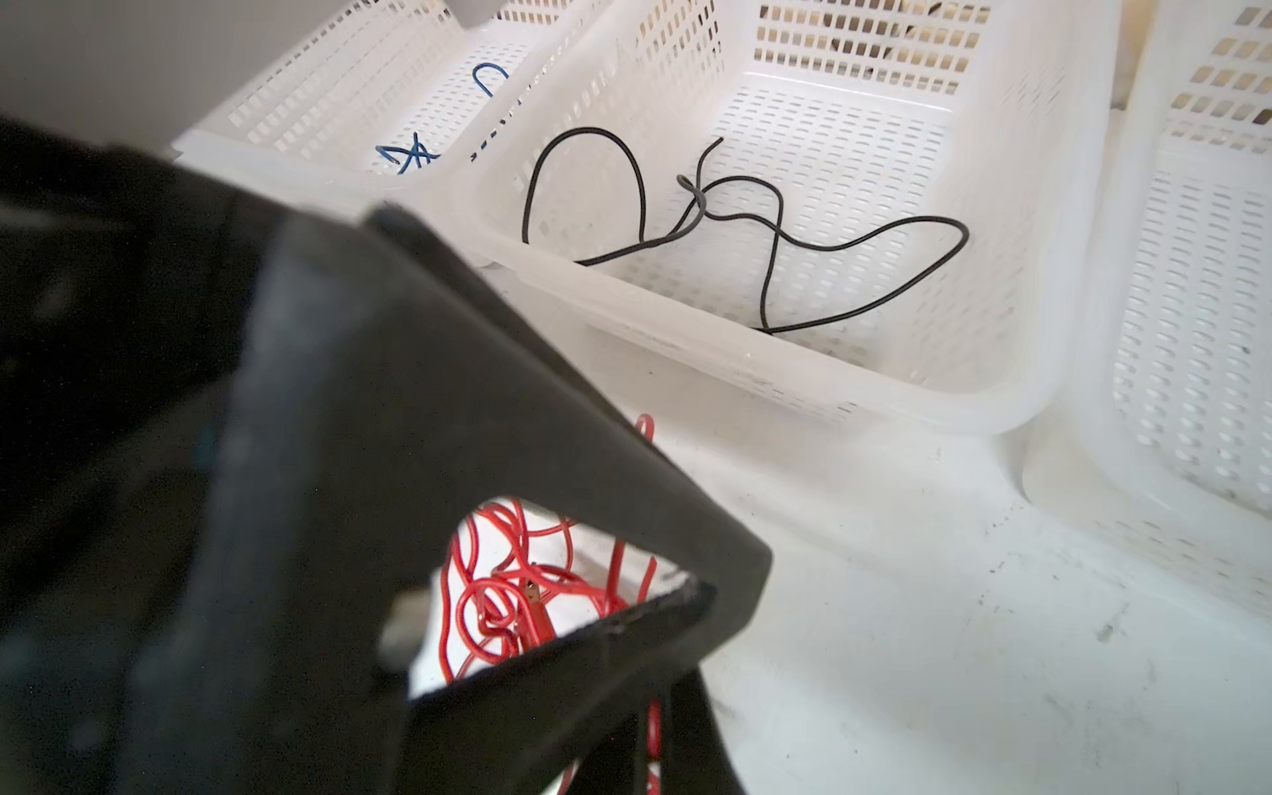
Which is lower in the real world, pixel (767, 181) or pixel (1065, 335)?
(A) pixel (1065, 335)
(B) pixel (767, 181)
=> (B) pixel (767, 181)
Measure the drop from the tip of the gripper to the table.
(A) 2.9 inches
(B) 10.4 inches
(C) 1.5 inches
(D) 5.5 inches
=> (D) 5.5 inches
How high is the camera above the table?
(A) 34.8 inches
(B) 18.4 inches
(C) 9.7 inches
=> (C) 9.7 inches
